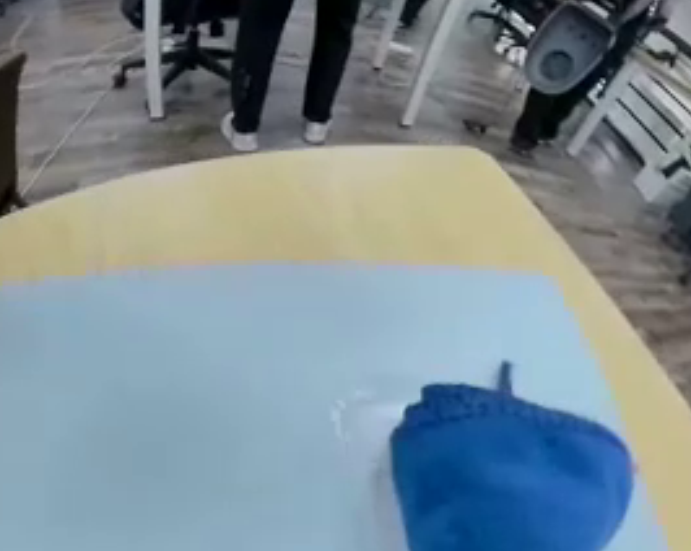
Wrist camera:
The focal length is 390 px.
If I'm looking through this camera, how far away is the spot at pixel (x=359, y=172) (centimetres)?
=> roughly 35.1 cm
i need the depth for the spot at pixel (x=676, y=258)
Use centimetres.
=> roughly 186.9 cm
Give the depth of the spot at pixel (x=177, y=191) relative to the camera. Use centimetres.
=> roughly 31.1 cm
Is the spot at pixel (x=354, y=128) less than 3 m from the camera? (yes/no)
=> yes
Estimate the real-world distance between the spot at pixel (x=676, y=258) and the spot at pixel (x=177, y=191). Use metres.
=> roughly 2.600 m
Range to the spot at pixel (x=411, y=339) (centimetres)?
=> roughly 15.9 cm
